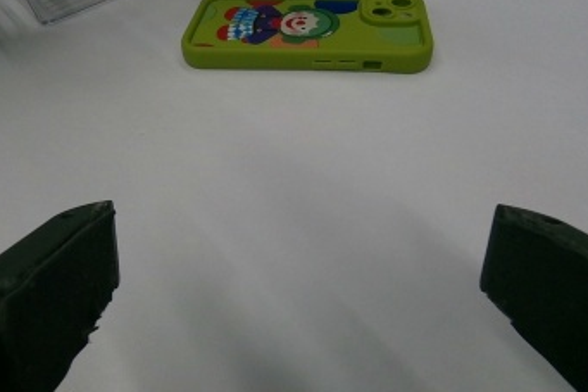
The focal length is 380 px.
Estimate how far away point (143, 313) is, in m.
0.142
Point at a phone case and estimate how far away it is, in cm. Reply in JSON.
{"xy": [354, 31], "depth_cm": 22.9}
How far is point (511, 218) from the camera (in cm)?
7.3
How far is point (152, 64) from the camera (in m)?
0.246
